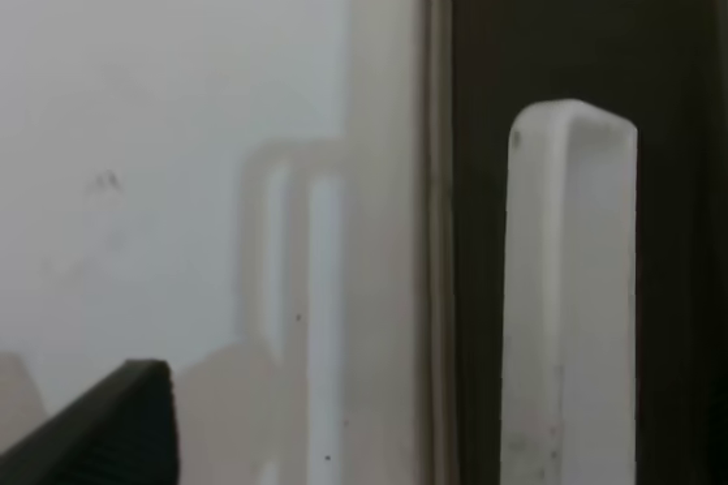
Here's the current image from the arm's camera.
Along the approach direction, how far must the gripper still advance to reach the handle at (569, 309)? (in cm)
3.2 cm
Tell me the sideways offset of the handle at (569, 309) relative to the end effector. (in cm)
Right by 2.7 cm
